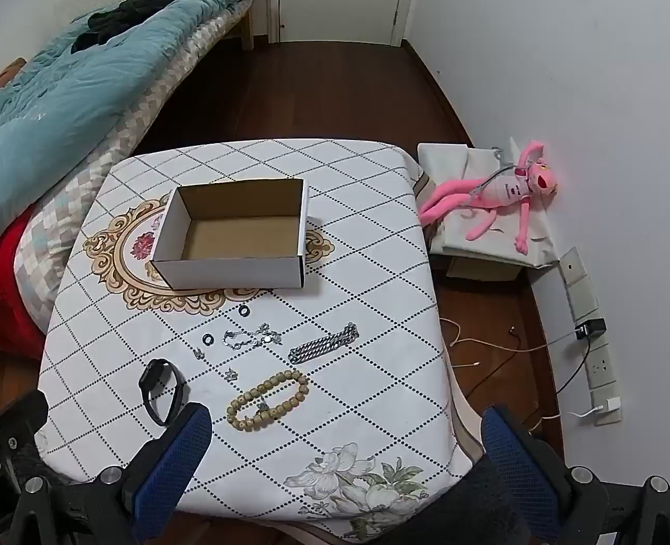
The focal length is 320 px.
Input: camera to point (x=504, y=92) longer than camera to point (x=334, y=497)?
Output: yes
Input: What distance separates point (x=384, y=261) from the camera? Give it in centimeters.
Output: It's about 42.5 centimeters away.
Input: Compare the depth of point (x=272, y=39) and point (x=410, y=390); which is closer to the camera?
Output: Should be point (x=410, y=390).
Input: For this image, determine the depth of point (x=367, y=180). Give it in centimeters.
Output: Looks like 50.4 centimeters.
